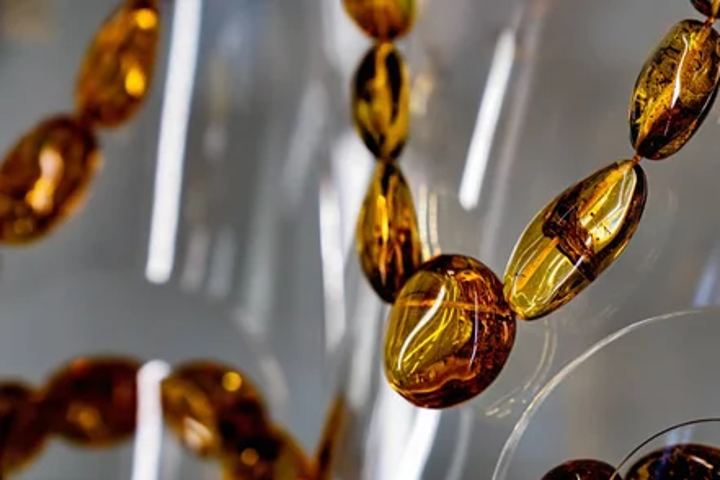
**distance from camera to pixel (647, 284), in m? Return JSON.**
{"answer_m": 0.241}

**what's the real distance pixel (647, 284) to the oval amber bead @ (575, 239)
[m] Return JSON.**
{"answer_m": 0.019}

**Depth estimate for the oval amber bead @ (575, 239), please. [m] Return JSON.**
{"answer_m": 0.226}

**What's the straight distance from pixel (493, 147) over to pixel (399, 200), in m? Return JSON.**
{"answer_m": 0.016}

**How far is pixel (493, 147) from where the picture was taken, in m? Return JSON.**
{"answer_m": 0.256}

**What is the distance between the camera and pixel (469, 160), in m? Return JSON.**
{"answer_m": 0.259}

**How far from the camera would you say pixel (399, 200) is, in m? Return JSON.**
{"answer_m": 0.259}

